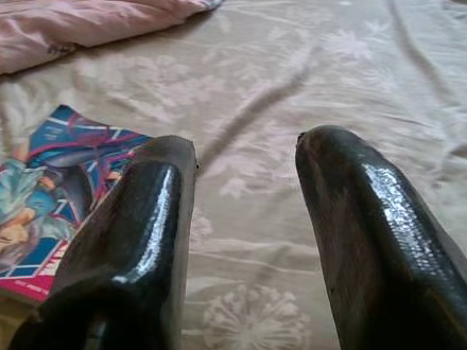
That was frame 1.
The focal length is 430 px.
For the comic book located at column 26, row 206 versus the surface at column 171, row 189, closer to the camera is the surface at column 171, row 189.
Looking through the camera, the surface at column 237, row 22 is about 70.5 cm away.
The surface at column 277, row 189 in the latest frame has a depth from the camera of 44.1 cm.
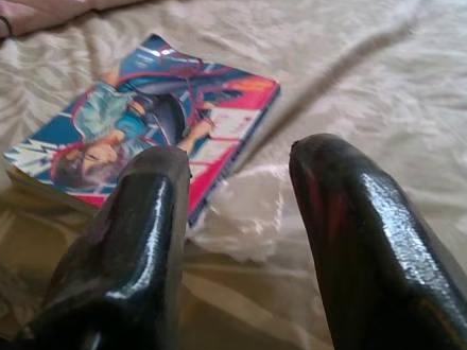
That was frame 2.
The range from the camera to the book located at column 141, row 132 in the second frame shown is 35.1 cm.
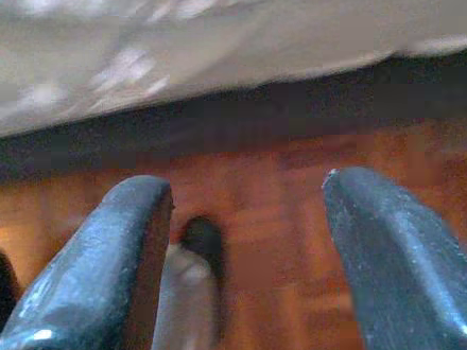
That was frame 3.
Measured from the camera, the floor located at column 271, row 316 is 70.9 cm away.
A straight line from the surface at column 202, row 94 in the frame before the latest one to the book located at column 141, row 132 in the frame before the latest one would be 7.3 cm long.
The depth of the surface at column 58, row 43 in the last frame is 28.1 cm.
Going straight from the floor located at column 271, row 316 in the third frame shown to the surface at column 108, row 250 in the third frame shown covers 68.6 cm.
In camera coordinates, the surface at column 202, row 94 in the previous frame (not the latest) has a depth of 39.1 cm.
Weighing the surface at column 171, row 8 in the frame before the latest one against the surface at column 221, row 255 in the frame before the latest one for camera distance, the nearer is the surface at column 221, row 255 in the frame before the latest one.
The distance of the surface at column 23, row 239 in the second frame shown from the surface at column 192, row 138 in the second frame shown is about 14.9 cm.
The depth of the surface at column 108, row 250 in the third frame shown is 6.5 cm.
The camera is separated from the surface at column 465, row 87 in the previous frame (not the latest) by 43.0 cm.
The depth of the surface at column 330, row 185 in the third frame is 9.9 cm.
